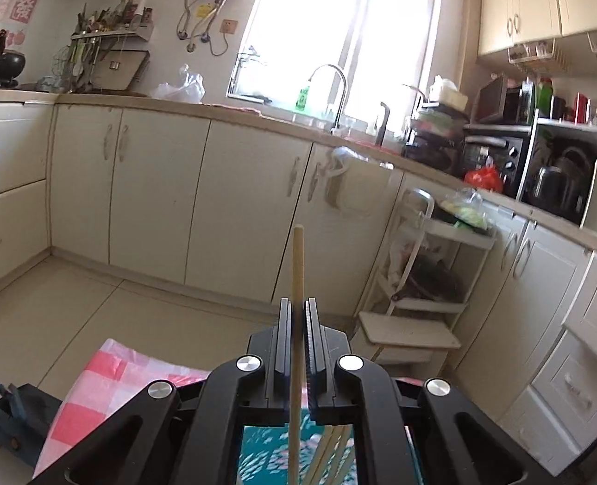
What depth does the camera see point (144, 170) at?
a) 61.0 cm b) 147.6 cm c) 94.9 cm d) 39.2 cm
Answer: c
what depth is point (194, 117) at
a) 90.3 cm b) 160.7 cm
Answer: a
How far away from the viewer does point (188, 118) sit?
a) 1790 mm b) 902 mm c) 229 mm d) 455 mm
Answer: b
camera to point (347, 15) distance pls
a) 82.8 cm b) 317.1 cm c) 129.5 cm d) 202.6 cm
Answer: c
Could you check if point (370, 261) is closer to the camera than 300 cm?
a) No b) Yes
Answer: b
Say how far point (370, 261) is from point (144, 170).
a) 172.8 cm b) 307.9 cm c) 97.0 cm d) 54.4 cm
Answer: c
